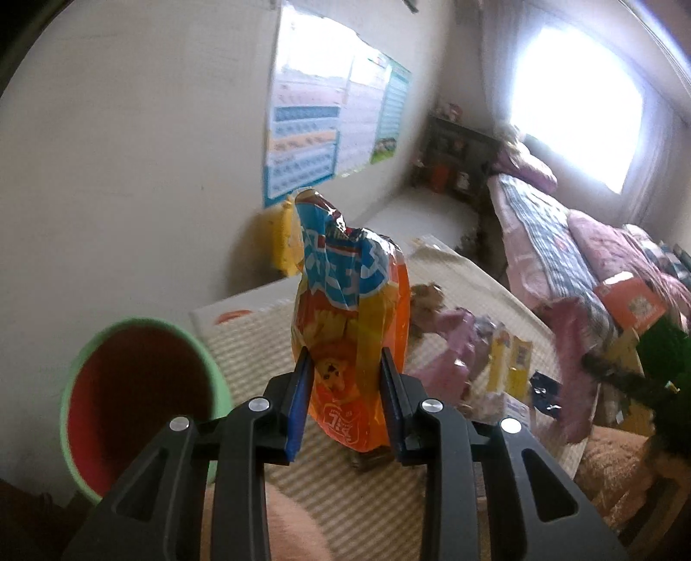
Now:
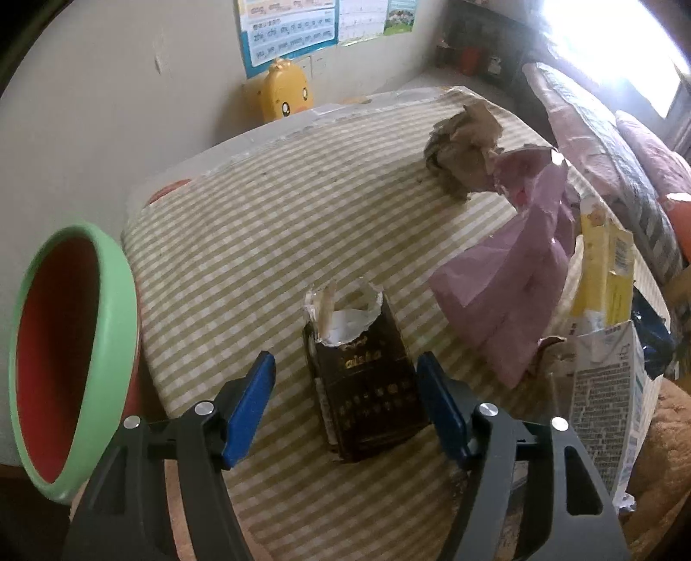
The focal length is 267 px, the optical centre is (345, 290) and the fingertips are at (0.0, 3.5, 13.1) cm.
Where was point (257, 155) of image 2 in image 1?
[294, 302]
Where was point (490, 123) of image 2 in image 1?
[436, 296]
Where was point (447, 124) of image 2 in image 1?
[411, 294]
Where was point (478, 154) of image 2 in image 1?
[429, 312]
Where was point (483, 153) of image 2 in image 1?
[432, 312]
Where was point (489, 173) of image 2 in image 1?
[434, 324]
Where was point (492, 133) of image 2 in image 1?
[437, 301]
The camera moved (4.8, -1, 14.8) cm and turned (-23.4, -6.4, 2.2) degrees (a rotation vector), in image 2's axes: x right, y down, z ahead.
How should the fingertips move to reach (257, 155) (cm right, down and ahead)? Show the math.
Match in image 1: (294, 302)
Lens distortion: too large to triangulate
Depth ≈ 20.9 cm
Right of the camera ≈ -8.0 cm
Down from the camera ≈ -12.3 cm
Offset = (right, down, depth) - fingertips = (-8.0, -12.3, 20.9) - (0.0, 3.5, 13.1) = (-8.0, -15.8, 7.8) cm
Between the fingers? no
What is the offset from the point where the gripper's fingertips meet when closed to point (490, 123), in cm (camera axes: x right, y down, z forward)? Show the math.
Match in image 1: (436, 296)
Lens distortion: too large to triangulate
Depth ≈ 13.6 cm
Right of the camera ≈ 10.0 cm
Down from the camera ≈ -11.6 cm
Offset = (right, down, depth) - fingertips = (10.0, -11.6, 13.6) - (0.0, 3.5, 13.1) = (10.0, -15.1, 0.5) cm
Between the fingers? no
